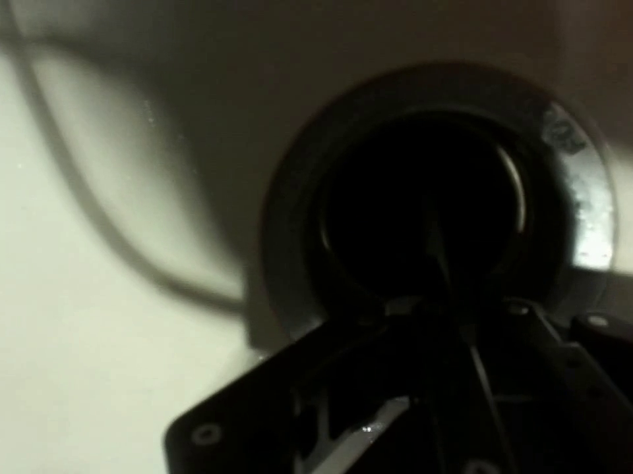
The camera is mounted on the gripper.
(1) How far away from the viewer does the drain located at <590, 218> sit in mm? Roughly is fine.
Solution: 147
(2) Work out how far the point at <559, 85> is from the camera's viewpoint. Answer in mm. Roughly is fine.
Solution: 137
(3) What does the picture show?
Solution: A black gripper reaches over a dark round opening with a shiny metal rim, set in a pale surface with shadows across it.
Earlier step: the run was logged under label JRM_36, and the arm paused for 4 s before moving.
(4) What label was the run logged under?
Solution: JRM_36
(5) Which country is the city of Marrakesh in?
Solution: Morocco
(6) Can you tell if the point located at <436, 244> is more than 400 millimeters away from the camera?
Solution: nope
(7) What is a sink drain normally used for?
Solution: It lets water flow out of the sink into the pipes.
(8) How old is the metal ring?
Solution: Can't tell from the photo.
